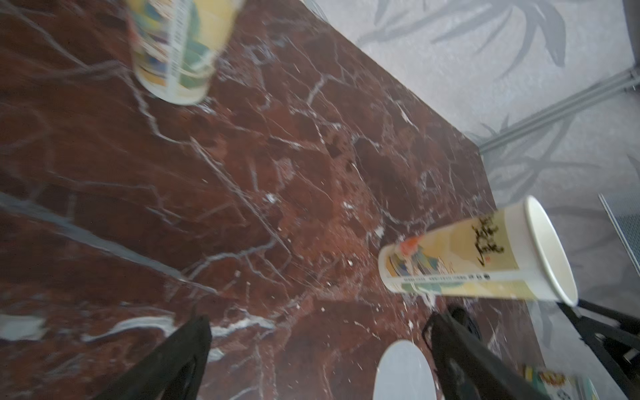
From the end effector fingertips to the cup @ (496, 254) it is 18 centimetres.
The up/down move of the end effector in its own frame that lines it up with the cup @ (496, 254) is 4 centimetres down.
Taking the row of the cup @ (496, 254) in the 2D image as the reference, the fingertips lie below it.
